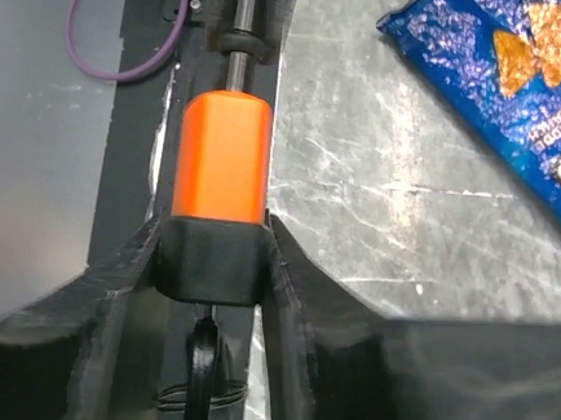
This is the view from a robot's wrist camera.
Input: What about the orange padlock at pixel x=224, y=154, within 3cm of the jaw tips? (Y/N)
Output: N
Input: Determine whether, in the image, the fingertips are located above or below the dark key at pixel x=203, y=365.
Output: above
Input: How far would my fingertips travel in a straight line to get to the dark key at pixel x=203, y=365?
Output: 5.2cm
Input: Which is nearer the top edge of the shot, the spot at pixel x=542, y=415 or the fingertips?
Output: the fingertips
